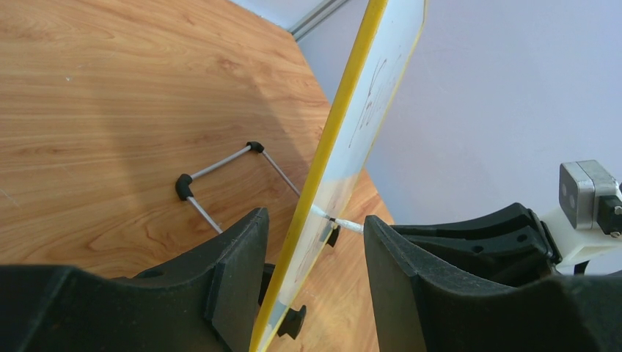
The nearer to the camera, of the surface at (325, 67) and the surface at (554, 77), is the surface at (554, 77).
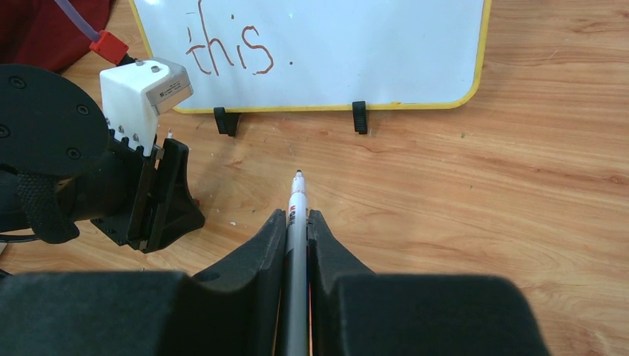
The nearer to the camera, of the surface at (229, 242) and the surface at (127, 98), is the surface at (127, 98).
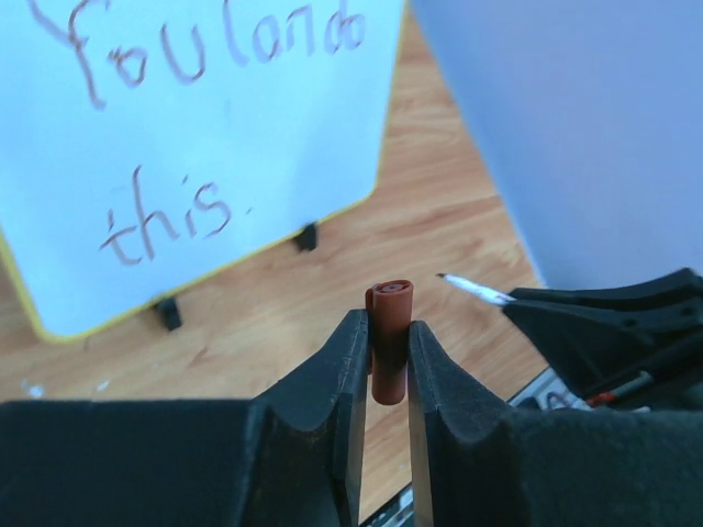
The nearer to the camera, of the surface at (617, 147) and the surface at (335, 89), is the surface at (335, 89).
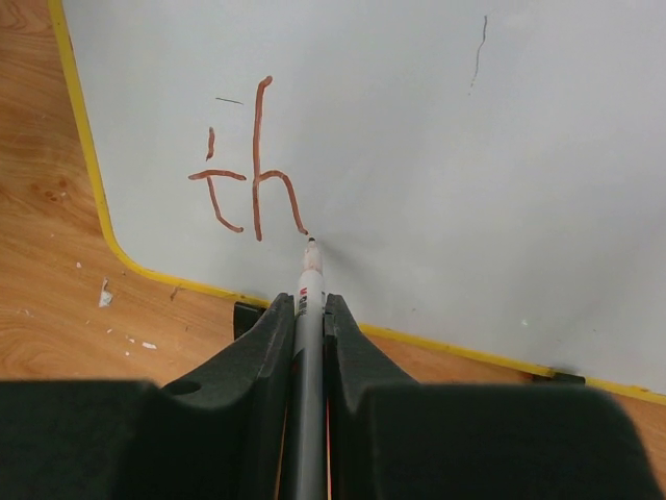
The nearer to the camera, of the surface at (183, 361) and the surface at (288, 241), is the surface at (288, 241).
